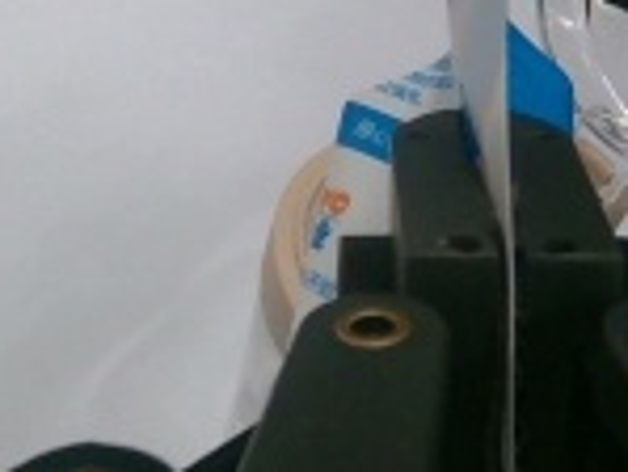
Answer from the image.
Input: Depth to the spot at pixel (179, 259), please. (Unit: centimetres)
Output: about 29.9 centimeters
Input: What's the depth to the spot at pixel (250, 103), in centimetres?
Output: about 35.0 centimeters
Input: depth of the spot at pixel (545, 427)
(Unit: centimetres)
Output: about 8.7 centimeters
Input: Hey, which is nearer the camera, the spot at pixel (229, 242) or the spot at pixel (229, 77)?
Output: the spot at pixel (229, 242)
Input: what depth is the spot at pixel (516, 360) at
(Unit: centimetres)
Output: about 8.7 centimeters
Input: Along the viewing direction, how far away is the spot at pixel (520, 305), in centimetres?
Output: about 8.6 centimeters
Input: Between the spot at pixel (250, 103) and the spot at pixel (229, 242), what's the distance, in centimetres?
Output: about 6.8 centimeters
